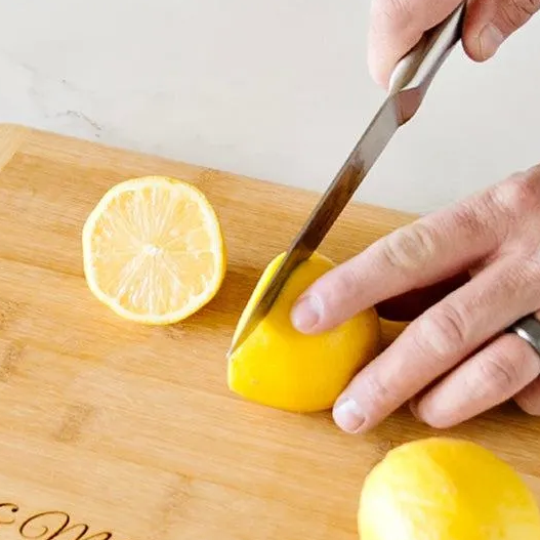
Prompt: Across, is the sliced lemon half located at (154, 250) bigger than 0.02 meters? Write 1 for yes and 0 for no.
Response: 1

Prompt: Tell me how far into the scene the whole lemon located at (451, 532) sits, measured from the camera. I need it in metres. Digits only.
Response: 0.826

Prompt: How far would I have to move to get from the metal knife located at (363, 156) to the sliced lemon half located at (154, 250) in a straight line? I need it in metres. Digits only.
Response: 0.090

